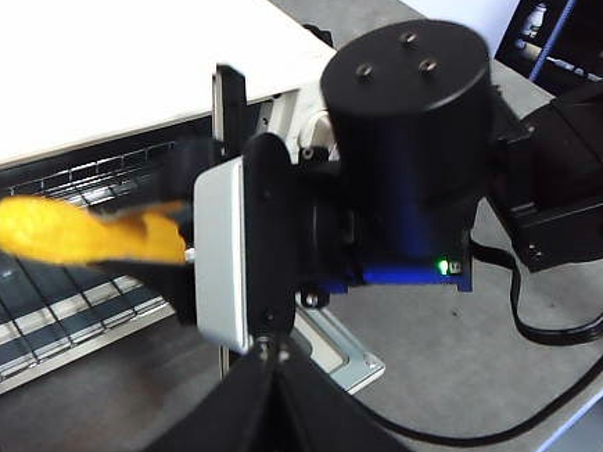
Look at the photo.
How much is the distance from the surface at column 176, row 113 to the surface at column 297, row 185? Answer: ~14.9 cm
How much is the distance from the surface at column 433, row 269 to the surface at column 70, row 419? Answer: ~29.9 cm
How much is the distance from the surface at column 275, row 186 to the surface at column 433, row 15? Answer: ~129.1 cm
